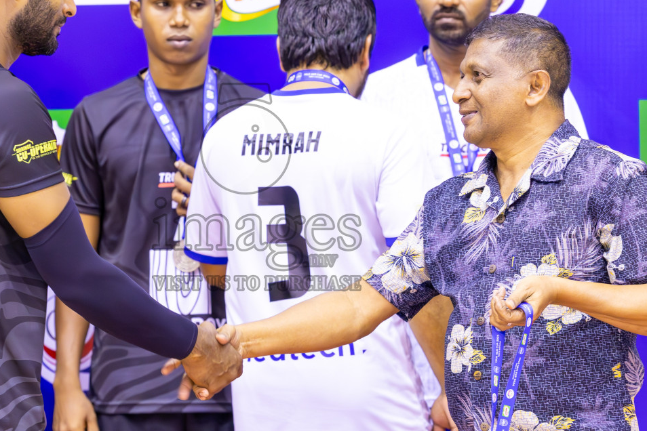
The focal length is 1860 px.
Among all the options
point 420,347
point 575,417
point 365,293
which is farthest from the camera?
point 420,347

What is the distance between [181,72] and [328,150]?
1.78m

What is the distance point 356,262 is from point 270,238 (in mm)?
280

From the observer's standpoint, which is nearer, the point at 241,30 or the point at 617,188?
the point at 617,188

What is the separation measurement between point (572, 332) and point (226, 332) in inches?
49.4

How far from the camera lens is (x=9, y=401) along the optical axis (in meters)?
4.48

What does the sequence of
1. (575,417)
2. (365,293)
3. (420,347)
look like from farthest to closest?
(420,347) > (365,293) > (575,417)

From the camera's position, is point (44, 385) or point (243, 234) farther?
point (44, 385)

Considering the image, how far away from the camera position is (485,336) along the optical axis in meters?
4.46

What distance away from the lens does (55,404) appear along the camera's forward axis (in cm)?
720

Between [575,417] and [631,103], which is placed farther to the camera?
[631,103]

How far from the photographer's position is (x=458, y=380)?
4.59m

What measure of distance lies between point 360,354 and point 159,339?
3.58ft

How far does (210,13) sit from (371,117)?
1.72m

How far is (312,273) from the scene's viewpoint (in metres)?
5.78

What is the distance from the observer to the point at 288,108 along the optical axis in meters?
5.83

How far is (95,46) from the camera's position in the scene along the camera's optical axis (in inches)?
324

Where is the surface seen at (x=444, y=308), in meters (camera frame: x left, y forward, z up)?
(-0.38, 5.85, -0.29)

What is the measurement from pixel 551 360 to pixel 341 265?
1.46 metres

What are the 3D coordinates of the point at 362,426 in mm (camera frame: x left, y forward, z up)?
(-118, 5639, -639)

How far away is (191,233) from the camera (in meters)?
6.36

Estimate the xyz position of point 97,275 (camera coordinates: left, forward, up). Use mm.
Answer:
(554, 4541, -147)

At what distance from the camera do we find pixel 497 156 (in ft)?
16.0
